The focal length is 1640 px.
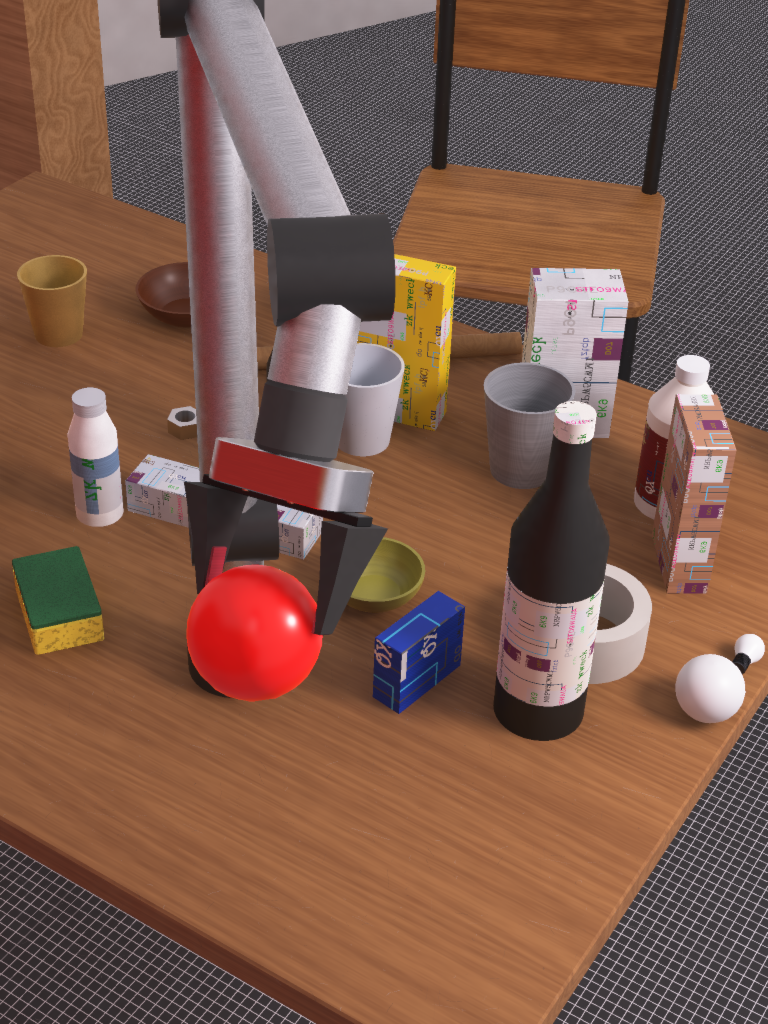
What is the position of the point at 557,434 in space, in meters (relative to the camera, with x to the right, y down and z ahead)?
(0.126, -0.056, 1.190)

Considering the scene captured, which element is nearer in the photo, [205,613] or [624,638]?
[205,613]

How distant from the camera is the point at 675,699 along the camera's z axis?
4.551ft

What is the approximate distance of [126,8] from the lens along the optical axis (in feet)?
13.762

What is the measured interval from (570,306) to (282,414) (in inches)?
27.04

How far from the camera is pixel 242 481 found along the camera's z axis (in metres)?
0.970

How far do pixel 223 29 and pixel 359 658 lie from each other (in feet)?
1.893

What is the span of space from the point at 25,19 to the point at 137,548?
44.77 inches

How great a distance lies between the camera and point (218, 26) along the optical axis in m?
1.044

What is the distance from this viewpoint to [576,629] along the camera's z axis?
127.3cm

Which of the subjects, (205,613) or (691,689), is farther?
(691,689)

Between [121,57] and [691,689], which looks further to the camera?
[121,57]

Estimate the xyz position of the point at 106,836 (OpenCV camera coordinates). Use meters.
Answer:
(-0.212, 0.248, 1.252)

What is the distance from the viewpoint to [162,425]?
167.6cm

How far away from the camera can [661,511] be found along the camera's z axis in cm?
151.6

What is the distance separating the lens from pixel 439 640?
1360 millimetres

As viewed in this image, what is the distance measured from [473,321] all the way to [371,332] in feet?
5.951
